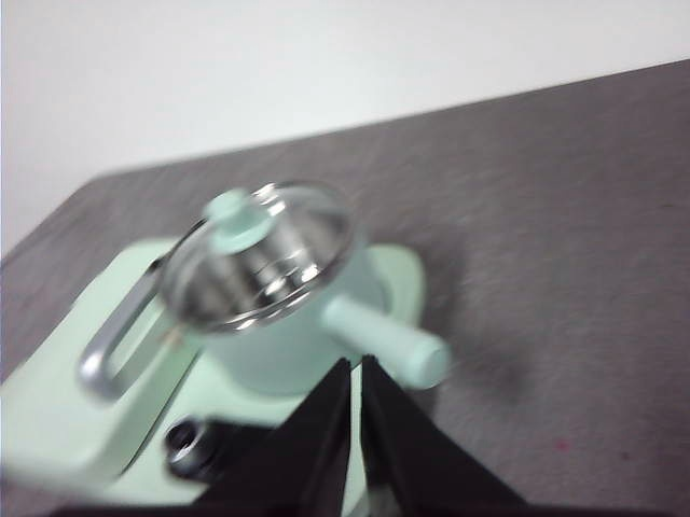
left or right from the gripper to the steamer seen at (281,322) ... left
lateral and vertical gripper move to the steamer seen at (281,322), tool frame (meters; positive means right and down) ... [-0.046, 0.079]
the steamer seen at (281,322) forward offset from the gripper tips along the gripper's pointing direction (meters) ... 0.169
